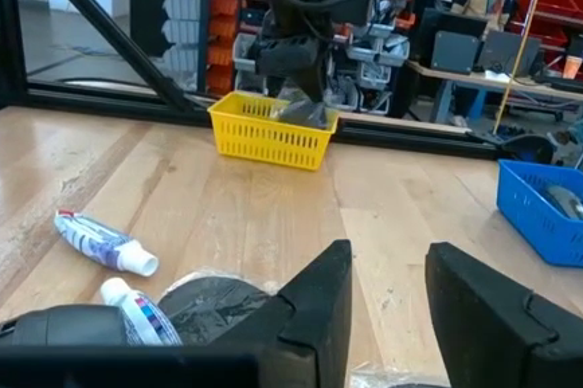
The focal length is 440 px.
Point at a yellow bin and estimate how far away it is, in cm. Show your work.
Position in the image: (266, 140)
Edge pixels: (212, 119), (328, 140)
Span in the image = √((328 - 212)² + (140 - 119)²) = 118 px
Actual span ≈ 13.8 cm
Distance from the camera = focal length · actual span / span in the image = 440 · 13.8 / 118 = 51.5 cm
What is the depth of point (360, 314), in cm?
31.7
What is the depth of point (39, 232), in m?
0.340
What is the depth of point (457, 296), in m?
0.083
